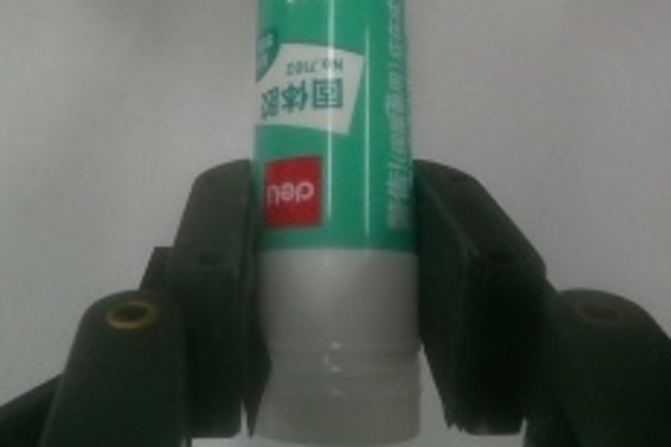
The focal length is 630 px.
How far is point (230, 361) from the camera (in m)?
0.07
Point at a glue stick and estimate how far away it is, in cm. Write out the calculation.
Position in the image: (332, 152)
Edge pixels: (257, 134), (408, 134)
Span in the image = 408 - 257 = 151 px
True span ≈ 2.1 cm
Distance from the camera = focal length · true span / span in the image = 630 · 2.1 / 151 = 8.8 cm
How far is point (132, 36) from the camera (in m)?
0.20
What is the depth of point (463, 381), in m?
0.07
